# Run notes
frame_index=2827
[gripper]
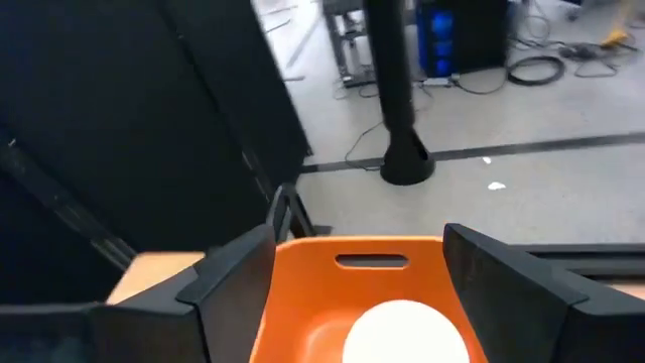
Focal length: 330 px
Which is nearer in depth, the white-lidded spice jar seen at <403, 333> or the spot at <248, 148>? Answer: white-lidded spice jar seen at <403, 333>
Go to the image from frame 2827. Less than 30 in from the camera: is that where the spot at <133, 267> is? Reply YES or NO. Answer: YES
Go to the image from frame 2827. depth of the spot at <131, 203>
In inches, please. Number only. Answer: 32.8
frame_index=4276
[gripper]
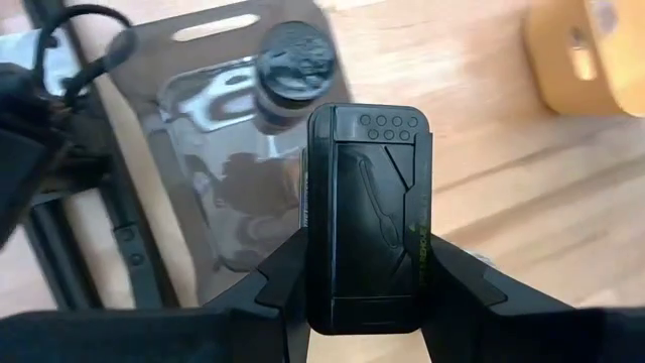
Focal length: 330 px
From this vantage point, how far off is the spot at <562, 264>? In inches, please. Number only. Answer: 14.6
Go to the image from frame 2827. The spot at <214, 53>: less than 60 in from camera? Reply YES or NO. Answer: YES
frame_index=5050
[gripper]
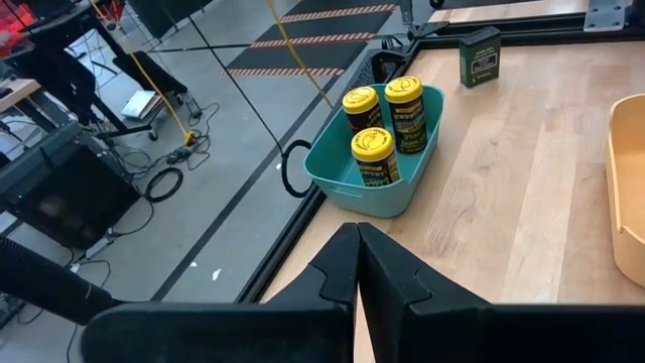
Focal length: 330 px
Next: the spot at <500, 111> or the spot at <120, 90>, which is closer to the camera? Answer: spot at <500, 111>
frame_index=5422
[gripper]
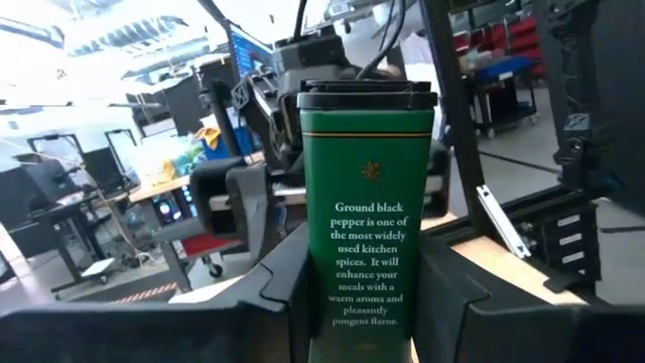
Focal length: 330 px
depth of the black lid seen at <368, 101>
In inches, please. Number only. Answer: 2.8
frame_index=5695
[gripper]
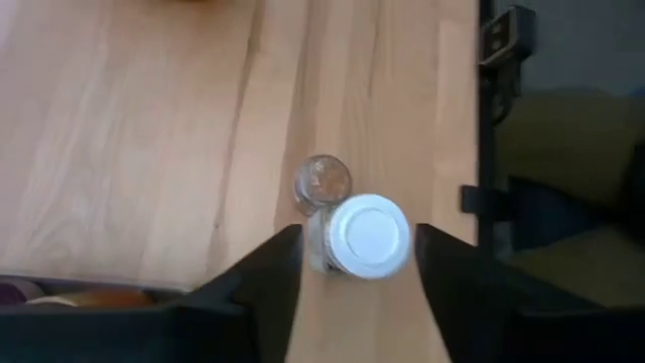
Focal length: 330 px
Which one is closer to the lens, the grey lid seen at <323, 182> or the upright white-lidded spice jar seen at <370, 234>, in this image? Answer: upright white-lidded spice jar
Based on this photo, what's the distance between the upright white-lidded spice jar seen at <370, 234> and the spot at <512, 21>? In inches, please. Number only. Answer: 10.5
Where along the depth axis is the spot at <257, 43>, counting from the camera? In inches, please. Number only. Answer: 11.8
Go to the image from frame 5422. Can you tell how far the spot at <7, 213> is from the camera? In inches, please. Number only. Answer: 139.6
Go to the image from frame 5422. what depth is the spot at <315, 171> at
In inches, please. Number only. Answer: 3.0
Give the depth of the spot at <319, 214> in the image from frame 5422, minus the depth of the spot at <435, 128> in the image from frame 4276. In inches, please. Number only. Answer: -9.7
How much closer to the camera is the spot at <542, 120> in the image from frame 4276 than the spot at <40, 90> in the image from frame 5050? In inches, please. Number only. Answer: 74.3
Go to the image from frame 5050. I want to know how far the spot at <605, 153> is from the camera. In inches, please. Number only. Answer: 15.7
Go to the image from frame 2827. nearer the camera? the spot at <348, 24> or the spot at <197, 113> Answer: spot at <197, 113>
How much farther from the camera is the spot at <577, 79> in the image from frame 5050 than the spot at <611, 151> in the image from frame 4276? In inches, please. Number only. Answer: 4.9
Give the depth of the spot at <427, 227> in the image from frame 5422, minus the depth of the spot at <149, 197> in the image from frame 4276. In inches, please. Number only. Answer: 19.0
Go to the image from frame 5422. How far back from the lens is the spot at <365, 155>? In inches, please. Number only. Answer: 2.9
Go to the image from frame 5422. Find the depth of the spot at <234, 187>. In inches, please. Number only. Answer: 8.6
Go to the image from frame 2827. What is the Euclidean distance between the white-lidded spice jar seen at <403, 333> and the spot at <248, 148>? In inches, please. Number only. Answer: 47.0
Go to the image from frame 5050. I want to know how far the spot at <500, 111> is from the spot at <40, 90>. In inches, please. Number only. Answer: 113.6
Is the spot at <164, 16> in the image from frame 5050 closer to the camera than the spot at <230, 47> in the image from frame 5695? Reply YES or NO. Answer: NO
